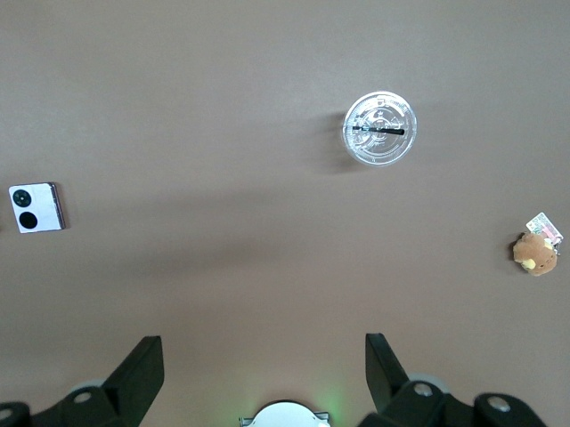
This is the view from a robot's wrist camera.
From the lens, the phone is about 59.7 centimetres away.
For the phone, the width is 7.8 centimetres.
